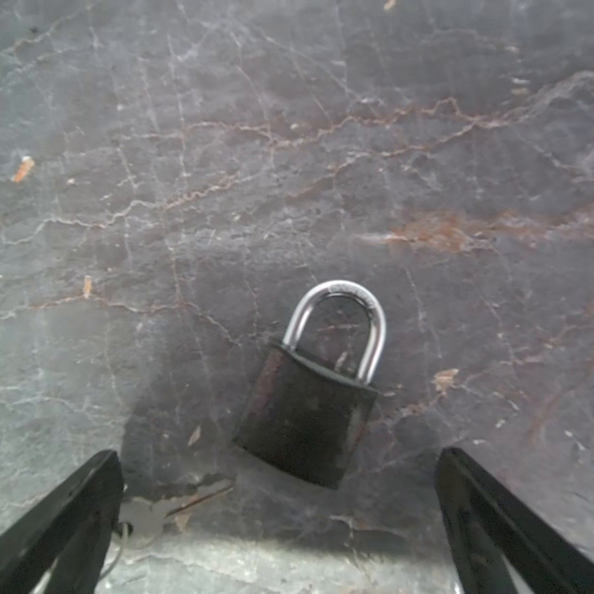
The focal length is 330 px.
Vertical direction in the photo, the padlock at [303, 423] to the shackle at [349, 289]: up.
Which way the padlock at [303, 423] moves to reach the key at [148, 514], left or right in the image: left.
Considering only the image's vertical axis, the way the key at [148, 514] lies from the padlock at [303, 423] is down.
Taking the key at [148, 514] as reference, the shackle at [349, 289] appears on the right side in the photo.
